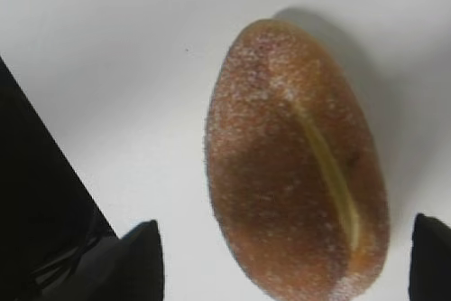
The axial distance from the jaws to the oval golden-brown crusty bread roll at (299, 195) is 2.1cm.
